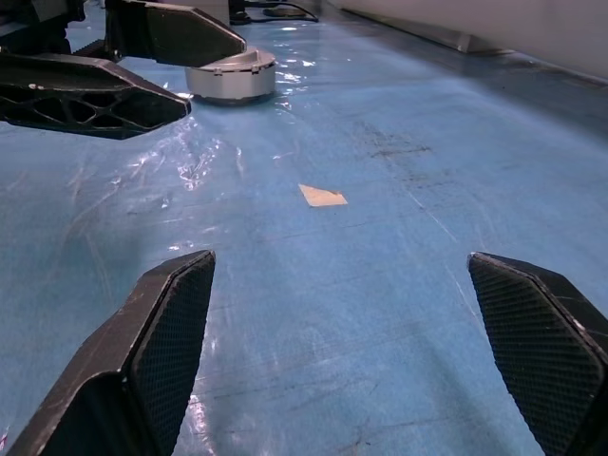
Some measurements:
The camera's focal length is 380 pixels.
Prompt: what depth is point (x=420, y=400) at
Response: 13.2 centimeters

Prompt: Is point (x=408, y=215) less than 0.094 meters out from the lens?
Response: no

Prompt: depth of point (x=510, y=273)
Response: 8.3 centimeters

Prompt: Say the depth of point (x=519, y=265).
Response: 8.4 centimeters

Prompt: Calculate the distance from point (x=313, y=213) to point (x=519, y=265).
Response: 14.6 centimeters

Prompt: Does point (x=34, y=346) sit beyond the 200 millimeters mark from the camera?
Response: no

